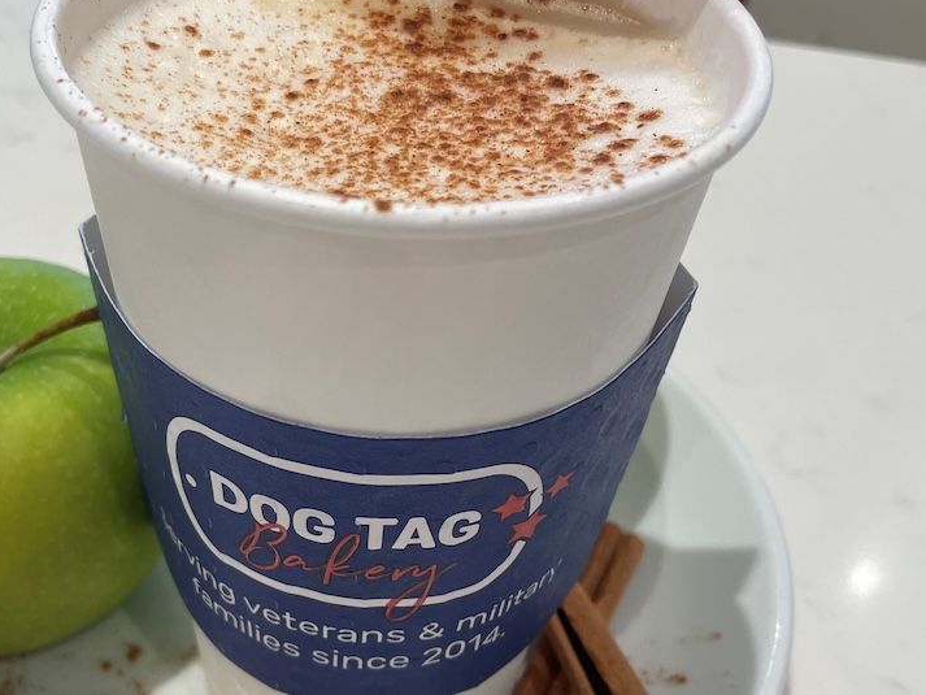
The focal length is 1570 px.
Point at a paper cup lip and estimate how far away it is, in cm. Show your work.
Location: (362, 207)
Opposite edges: (35, 72), (726, 160)
Span in the image = √((726 - 35)² + (160 - 72)²) = 697 px
Real span ≈ 8.6 cm
Distance from the camera = focal length × real span / span in the image = 1570 × 8.6 / 697 = 19.4 cm
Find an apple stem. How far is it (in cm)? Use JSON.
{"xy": [38, 339], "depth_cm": 27.0}
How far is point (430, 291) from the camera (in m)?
0.198
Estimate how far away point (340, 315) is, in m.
0.202
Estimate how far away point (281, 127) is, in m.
0.229
